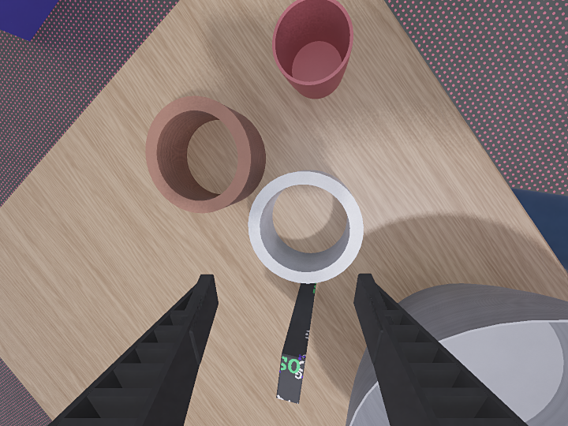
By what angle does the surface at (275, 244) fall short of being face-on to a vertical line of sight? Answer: 90 deg
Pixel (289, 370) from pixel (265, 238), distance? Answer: 4.1 inches
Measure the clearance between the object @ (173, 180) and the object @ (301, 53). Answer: 1.9 inches
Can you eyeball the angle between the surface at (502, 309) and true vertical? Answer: 8 deg
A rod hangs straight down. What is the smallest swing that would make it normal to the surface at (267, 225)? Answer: 90 deg
